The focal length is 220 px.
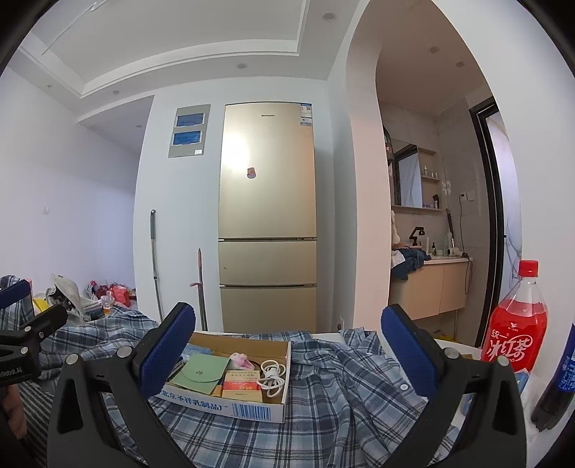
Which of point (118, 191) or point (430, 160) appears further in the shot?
point (118, 191)

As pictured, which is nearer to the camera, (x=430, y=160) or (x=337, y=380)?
(x=337, y=380)

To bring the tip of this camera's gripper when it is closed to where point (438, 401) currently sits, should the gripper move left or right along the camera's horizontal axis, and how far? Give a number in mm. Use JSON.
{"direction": "right", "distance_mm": 47}

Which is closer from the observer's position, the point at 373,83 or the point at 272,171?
the point at 272,171

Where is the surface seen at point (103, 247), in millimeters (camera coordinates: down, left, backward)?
(99, 2622, -2357)

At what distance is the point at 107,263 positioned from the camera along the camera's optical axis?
2.422 meters

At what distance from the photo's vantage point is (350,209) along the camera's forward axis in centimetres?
138.0

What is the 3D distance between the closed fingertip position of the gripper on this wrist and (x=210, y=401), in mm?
216

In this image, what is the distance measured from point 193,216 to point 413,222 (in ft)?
6.079

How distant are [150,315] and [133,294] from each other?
67.14 inches

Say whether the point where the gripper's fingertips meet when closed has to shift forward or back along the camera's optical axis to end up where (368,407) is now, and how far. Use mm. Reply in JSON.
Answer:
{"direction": "forward", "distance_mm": 85}

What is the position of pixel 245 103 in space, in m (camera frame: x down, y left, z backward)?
(-0.828, 0.247, -1.134)

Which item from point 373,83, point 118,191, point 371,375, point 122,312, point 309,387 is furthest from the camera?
point 118,191

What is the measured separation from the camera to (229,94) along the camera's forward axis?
1.635 meters

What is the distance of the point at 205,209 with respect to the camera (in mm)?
1634

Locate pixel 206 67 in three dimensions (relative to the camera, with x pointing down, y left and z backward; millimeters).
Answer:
(-1549, 721, -1432)

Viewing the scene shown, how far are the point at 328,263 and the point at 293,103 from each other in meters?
1.187

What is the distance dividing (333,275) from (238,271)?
85.5cm

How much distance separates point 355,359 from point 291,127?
119.5 centimetres

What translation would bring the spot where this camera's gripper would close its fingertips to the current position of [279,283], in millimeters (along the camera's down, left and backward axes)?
(192, 37, -1026)

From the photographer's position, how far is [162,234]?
1.611 m

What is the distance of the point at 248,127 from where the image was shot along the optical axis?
44.84 inches

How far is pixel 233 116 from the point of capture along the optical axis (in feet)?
3.713

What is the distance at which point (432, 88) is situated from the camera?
4.283ft

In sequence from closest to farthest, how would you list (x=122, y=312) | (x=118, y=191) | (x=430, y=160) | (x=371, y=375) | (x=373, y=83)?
(x=371, y=375), (x=122, y=312), (x=373, y=83), (x=430, y=160), (x=118, y=191)

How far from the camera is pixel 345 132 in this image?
1.366 meters

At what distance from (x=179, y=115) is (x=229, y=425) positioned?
7.062ft
